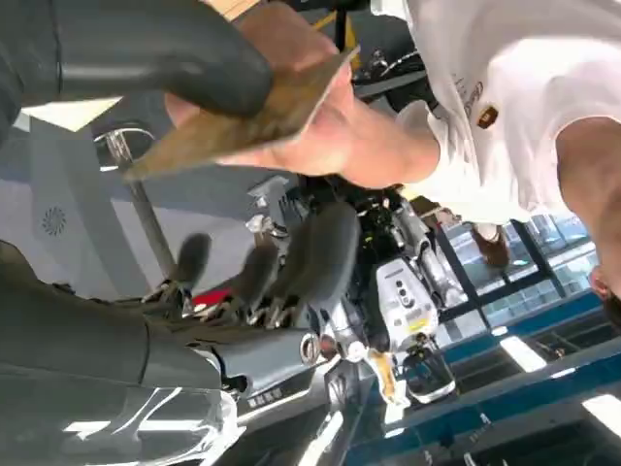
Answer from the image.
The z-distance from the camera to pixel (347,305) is 6.5 ft.
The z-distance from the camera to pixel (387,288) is 6.3 ft.
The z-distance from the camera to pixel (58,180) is 4.3 ft.
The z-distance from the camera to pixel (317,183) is 7.0 ft.
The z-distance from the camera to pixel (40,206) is 4.3 ft.
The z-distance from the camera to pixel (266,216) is 15.2 ft.
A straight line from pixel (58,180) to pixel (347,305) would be 4.3 ft long.
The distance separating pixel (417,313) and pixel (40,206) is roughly 5.1 ft.
